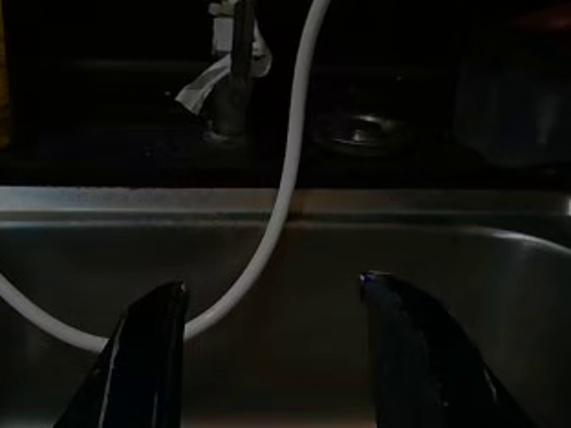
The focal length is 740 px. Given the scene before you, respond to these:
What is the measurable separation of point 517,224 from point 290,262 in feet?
0.54

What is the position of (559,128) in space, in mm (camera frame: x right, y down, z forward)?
(199, -63, 564)

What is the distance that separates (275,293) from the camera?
0.54 metres

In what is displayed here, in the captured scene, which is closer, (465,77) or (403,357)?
(403,357)

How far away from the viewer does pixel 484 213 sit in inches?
21.83

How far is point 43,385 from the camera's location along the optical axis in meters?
0.54

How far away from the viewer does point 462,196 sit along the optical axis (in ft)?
1.82

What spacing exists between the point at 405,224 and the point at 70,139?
25.6 centimetres

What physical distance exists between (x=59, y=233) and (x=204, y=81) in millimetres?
145

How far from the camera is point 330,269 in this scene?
1.775ft

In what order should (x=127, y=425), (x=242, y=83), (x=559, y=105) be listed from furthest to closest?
(x=559, y=105), (x=242, y=83), (x=127, y=425)

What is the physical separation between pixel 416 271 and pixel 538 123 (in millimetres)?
141

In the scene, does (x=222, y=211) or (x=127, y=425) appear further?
(x=222, y=211)

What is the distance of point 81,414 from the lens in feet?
0.26

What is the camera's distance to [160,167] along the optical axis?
52.8 centimetres

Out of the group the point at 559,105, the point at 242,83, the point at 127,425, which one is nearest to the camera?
the point at 127,425

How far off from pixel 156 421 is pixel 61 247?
452mm

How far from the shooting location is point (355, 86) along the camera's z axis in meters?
0.61

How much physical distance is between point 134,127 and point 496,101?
27.4cm

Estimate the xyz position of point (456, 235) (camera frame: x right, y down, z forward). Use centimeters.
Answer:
(12.0, 1.4, 54.3)

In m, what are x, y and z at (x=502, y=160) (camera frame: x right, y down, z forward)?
(0.160, -0.041, 0.570)

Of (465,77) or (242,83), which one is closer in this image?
(242,83)

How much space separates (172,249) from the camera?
0.52m
